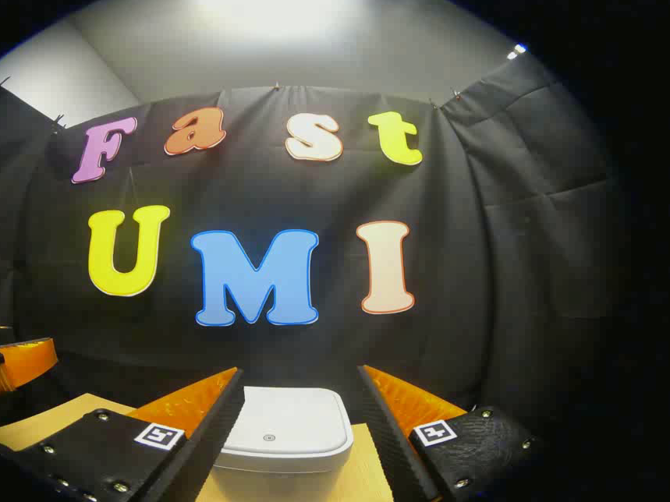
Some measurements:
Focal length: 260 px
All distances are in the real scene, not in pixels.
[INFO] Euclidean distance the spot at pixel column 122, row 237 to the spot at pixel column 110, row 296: 8.2 inches
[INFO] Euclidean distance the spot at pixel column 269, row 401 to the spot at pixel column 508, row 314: 28.3 inches
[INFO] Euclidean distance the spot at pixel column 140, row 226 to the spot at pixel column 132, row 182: 7.4 inches
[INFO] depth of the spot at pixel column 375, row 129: 31.5 inches
